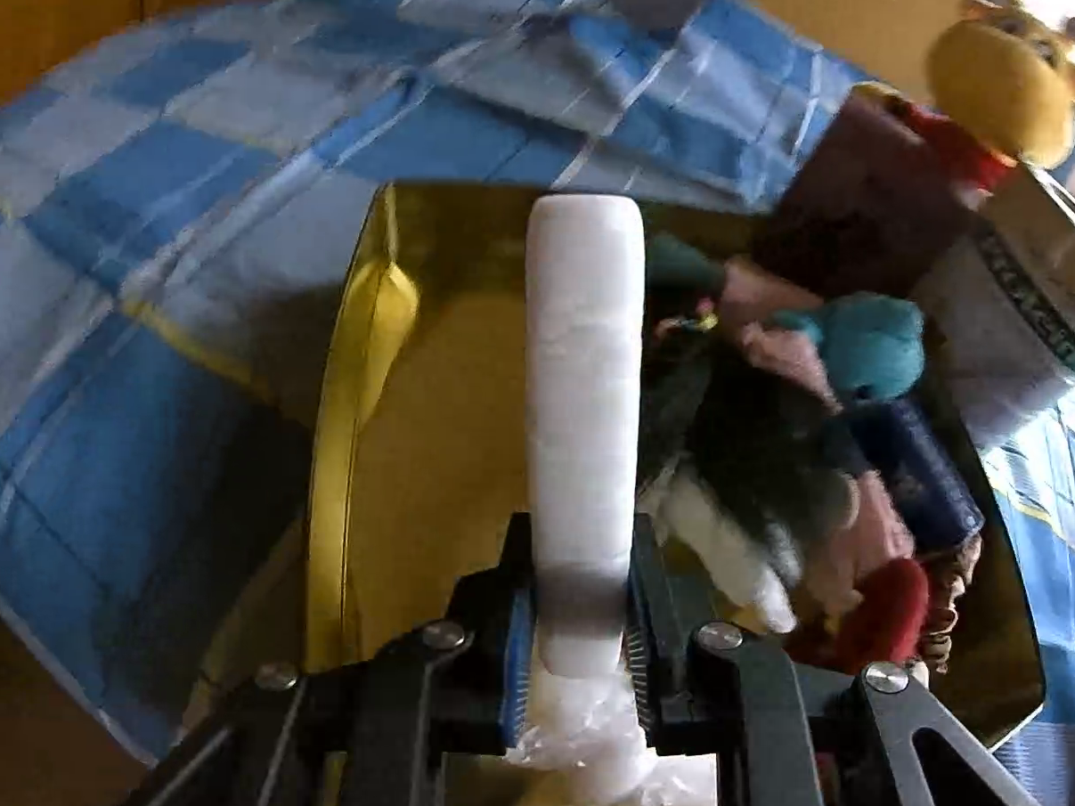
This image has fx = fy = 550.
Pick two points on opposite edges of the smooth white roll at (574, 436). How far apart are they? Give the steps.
Real size ≈ 1.8 cm
Edge pixels: (528, 436), (637, 436)
Apparent size = 637 − 528 = 109 px
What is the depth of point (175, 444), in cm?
18.1
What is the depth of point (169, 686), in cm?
12.9
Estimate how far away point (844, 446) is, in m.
0.205
